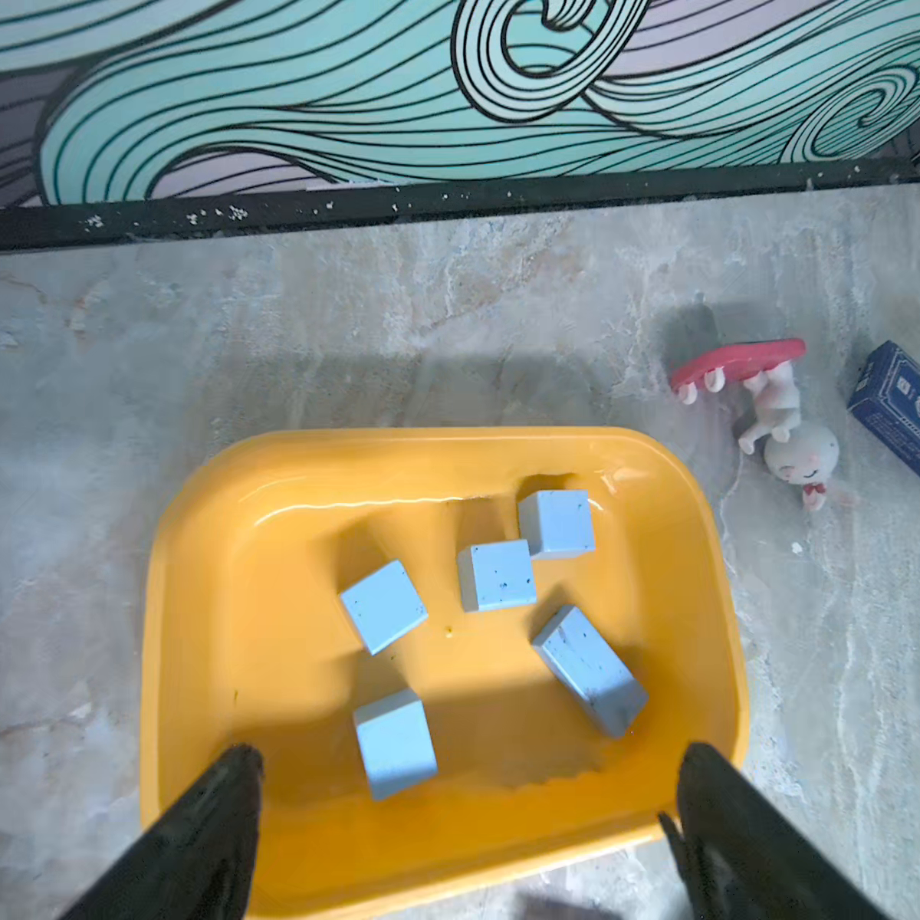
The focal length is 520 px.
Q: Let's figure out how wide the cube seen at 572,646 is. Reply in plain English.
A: The estimated width of the cube seen at 572,646 is 30mm.
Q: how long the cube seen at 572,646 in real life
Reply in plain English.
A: Taking its longest dimension, the cube seen at 572,646 measures about 65mm.
